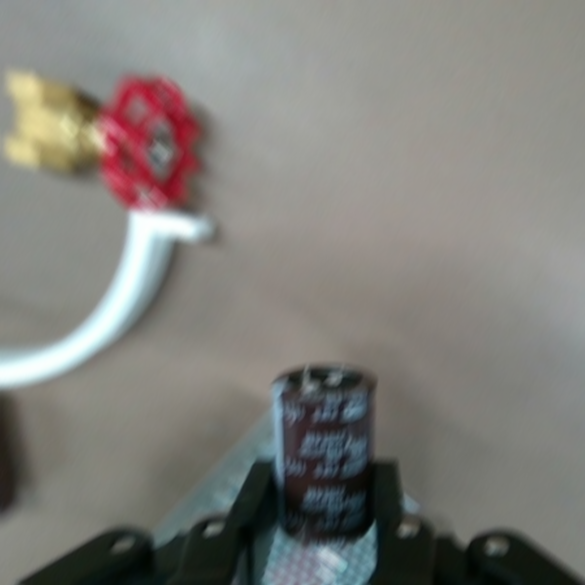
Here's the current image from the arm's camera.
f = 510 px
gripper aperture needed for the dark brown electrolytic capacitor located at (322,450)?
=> 27 millimetres
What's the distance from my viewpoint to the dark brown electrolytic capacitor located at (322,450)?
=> 132 millimetres
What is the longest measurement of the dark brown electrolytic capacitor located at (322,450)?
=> 49 millimetres
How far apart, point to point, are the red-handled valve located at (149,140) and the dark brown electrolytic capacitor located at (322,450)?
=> 138 millimetres
